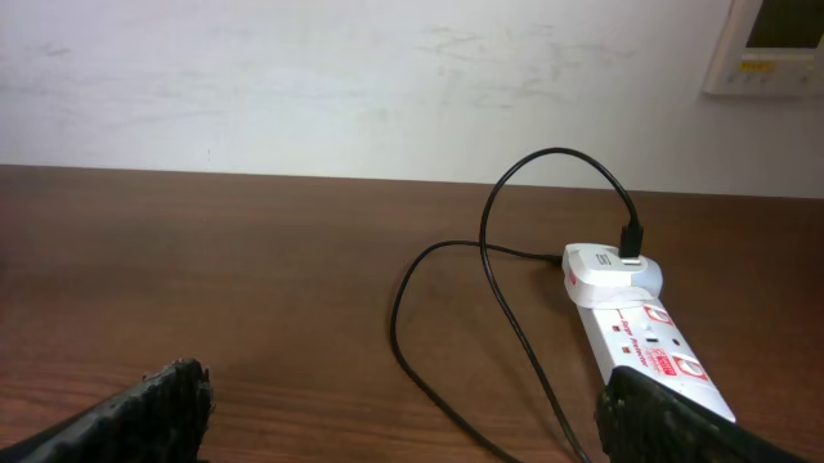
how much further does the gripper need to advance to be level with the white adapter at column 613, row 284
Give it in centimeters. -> Close to 21.1 centimeters.
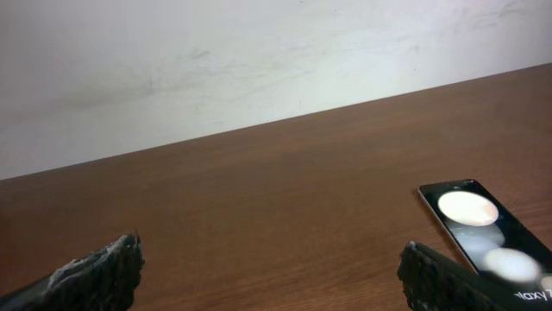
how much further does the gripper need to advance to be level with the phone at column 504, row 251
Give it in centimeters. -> Close to 12.4 centimeters.
